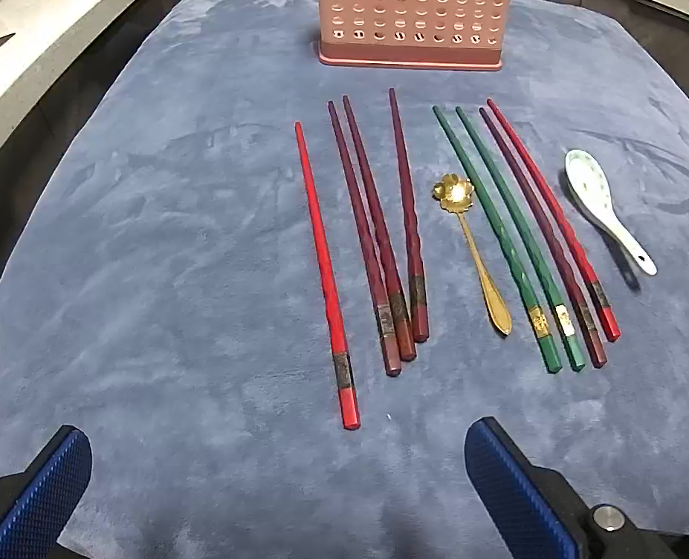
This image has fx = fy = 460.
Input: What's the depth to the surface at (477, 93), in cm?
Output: 38.3
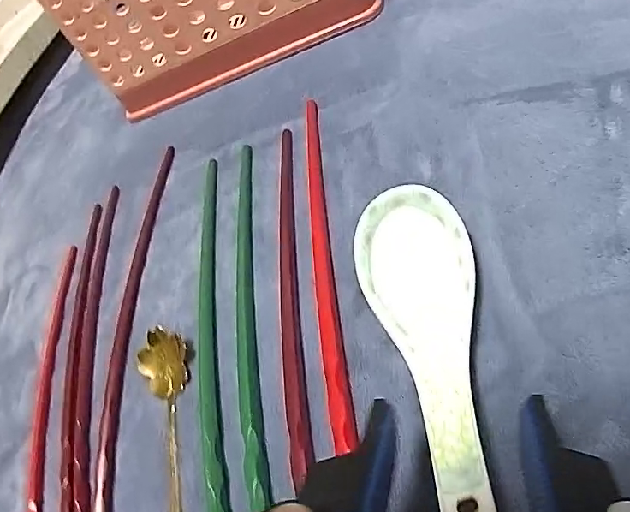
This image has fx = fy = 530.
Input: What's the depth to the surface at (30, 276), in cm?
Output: 31.3
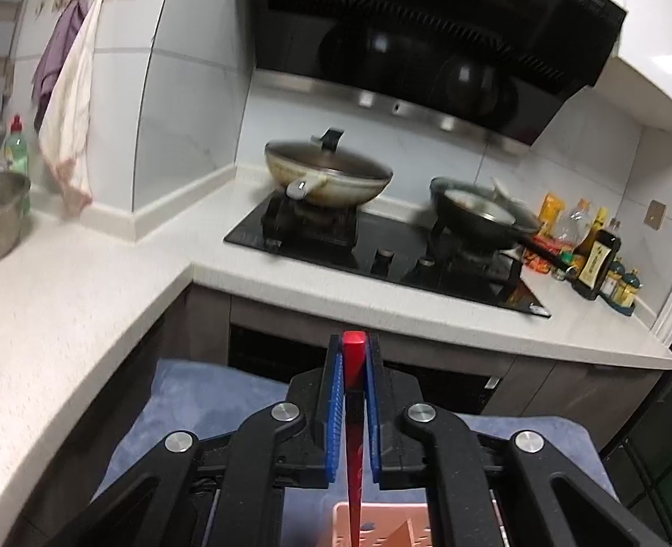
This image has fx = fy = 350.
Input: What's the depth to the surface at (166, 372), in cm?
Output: 43.4
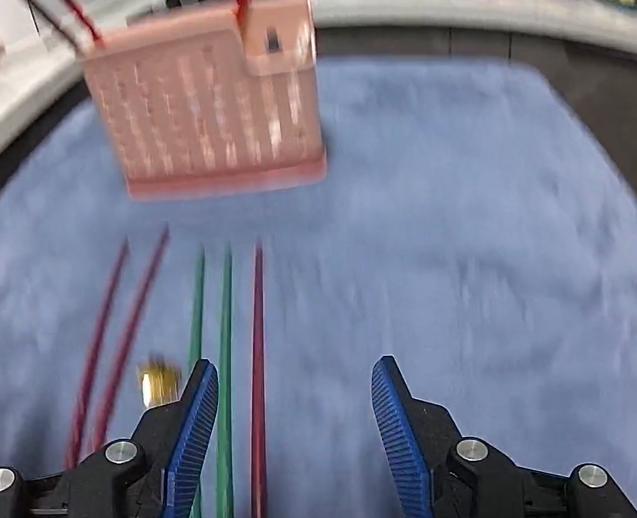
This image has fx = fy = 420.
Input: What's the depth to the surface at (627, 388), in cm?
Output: 19.5
